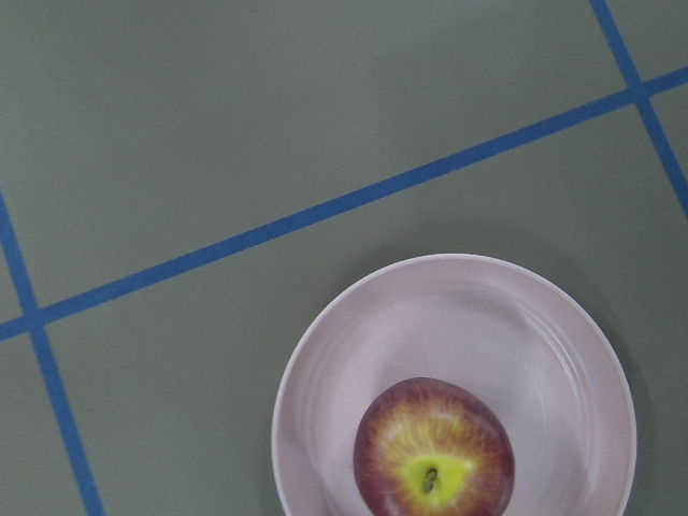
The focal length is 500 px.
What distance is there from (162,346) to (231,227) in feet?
0.272

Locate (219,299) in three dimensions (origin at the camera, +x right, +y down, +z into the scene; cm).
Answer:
(-7.5, 2.4, 30.3)

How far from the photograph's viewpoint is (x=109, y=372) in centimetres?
29.9

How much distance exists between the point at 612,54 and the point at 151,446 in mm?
377

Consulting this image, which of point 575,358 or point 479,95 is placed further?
point 479,95

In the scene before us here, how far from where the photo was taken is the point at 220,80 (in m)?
0.315

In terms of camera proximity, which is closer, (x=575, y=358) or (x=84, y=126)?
(x=575, y=358)

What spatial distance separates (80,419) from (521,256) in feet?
0.932

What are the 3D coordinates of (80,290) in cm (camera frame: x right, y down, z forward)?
(-16.0, 1.9, 30.3)

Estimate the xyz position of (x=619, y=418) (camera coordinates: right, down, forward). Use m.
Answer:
(0.154, 0.089, 0.278)

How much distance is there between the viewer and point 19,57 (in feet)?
1.033

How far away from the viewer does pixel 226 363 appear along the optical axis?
0.985 feet

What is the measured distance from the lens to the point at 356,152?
12.29 inches

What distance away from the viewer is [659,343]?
0.994 feet

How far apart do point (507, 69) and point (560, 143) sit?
0.058m

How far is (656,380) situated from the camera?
0.301 m

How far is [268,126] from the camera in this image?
0.313 m

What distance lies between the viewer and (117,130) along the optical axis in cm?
31.1

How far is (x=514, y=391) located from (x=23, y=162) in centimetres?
33.0

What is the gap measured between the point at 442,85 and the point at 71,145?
23.5 cm

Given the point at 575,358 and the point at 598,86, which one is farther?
the point at 598,86
